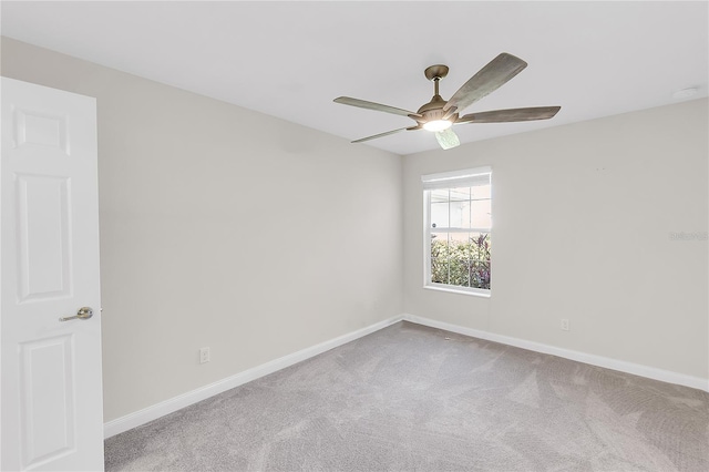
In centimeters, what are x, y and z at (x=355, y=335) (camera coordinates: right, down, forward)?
(1, 121, 396)

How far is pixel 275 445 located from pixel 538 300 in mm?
2993

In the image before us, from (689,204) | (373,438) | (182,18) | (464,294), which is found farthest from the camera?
(464,294)

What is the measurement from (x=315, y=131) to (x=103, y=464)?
120 inches

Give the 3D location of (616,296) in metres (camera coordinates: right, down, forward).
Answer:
(2.49, 0.57, 3.09)

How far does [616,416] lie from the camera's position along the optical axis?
7.66ft

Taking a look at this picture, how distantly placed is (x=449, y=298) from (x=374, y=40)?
3.29 m

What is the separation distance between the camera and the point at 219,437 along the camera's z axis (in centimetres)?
212

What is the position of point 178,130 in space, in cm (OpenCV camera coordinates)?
(-133, -80, 245)

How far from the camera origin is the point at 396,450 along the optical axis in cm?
201

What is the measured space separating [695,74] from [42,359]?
14.2 feet

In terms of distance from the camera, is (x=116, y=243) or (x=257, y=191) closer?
(x=116, y=243)

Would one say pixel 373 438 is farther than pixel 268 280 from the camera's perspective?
No

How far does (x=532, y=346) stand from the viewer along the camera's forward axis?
3.58 m

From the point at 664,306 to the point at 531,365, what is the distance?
1233 mm

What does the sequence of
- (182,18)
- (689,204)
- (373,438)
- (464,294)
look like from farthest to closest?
(464,294), (689,204), (373,438), (182,18)

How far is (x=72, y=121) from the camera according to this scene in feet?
5.54

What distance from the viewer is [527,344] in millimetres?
3615

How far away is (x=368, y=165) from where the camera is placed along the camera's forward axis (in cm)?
414

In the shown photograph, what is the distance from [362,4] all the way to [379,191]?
9.36ft

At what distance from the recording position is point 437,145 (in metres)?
4.12

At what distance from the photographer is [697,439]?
2078 millimetres
